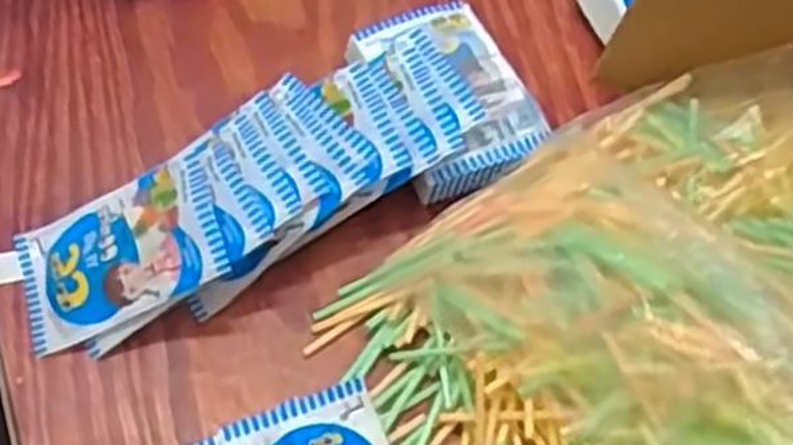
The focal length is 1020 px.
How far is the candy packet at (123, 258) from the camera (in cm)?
48.3
